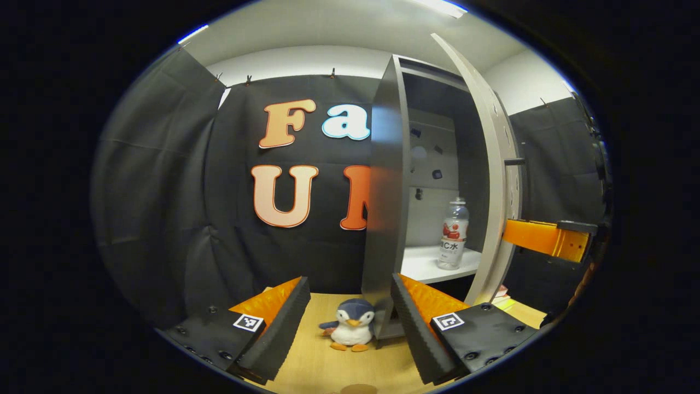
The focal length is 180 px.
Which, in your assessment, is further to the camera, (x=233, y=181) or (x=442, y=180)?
(x=233, y=181)

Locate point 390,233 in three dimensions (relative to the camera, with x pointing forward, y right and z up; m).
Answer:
(0.345, 0.086, -0.079)

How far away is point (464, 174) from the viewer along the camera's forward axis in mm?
570

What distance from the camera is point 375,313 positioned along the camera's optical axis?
0.362 meters

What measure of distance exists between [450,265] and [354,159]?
58.9 centimetres

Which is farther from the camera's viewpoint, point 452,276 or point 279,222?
point 279,222

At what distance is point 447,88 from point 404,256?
0.605 metres

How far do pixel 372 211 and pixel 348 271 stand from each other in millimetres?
383

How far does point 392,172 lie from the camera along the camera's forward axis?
1.159 feet

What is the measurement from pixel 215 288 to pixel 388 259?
0.862 m

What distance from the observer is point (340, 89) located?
762 mm

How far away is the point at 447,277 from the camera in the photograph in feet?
1.048

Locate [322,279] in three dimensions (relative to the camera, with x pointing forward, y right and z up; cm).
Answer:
(72.4, -12.0, -41.8)

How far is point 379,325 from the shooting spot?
0.317 metres

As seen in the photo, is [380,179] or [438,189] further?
[438,189]

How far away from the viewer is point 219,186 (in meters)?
0.672

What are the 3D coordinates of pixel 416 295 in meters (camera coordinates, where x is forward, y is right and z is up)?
(0.102, 0.049, -0.079)

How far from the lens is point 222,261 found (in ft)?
2.157

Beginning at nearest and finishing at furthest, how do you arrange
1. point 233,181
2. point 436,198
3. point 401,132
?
point 401,132, point 436,198, point 233,181

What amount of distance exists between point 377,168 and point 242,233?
0.700 m

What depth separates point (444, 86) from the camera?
0.356m

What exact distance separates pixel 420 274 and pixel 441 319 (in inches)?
12.56

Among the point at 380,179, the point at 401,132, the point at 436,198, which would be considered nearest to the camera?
the point at 401,132
